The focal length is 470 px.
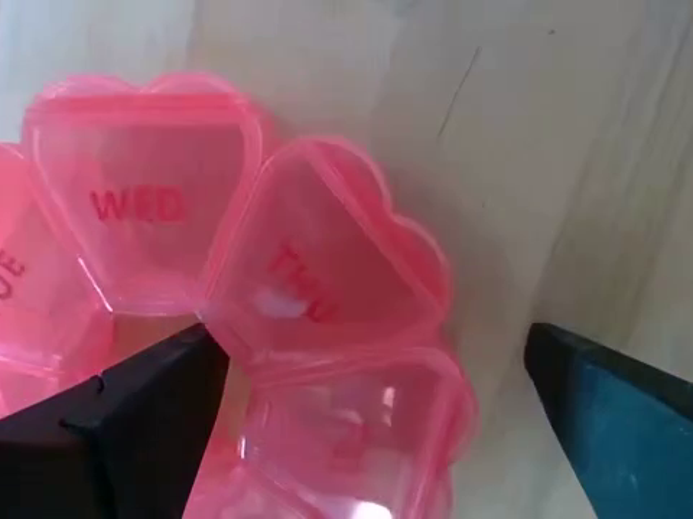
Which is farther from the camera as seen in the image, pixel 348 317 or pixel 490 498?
pixel 490 498

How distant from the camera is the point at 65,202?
8.9 centimetres

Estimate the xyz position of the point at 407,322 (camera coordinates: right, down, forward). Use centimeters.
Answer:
(1.1, 1.1, 8.6)

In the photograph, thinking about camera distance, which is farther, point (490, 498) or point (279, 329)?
point (490, 498)

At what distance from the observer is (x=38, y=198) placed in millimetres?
90

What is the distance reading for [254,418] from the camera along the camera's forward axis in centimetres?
9.0

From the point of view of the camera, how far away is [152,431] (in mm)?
71

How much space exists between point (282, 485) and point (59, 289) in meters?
0.059

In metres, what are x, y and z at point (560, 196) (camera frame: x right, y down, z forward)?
(0.045, -0.013, 0.097)

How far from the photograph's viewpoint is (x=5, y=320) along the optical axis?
9.4 centimetres

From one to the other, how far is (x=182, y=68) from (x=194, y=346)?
5.9cm

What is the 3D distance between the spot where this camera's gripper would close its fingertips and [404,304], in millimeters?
27

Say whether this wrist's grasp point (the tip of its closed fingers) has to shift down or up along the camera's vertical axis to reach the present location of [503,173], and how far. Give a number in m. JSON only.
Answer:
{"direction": "up", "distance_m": 0.038}

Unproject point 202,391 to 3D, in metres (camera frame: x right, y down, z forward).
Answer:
(-0.028, 0.025, 0.089)

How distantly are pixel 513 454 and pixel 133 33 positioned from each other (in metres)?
0.128

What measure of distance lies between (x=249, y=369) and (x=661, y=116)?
0.315ft

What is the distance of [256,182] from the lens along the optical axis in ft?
0.280

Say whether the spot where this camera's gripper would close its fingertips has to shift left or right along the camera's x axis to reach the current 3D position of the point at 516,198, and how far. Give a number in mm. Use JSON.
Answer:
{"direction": "right", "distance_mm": 25}

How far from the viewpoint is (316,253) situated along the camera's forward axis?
8.5cm

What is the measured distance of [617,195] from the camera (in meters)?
0.097

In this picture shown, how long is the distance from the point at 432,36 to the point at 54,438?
0.302ft

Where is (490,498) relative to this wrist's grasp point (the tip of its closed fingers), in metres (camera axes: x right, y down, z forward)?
(0.025, 0.038, 0.003)

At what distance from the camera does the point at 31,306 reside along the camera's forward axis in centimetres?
9.3
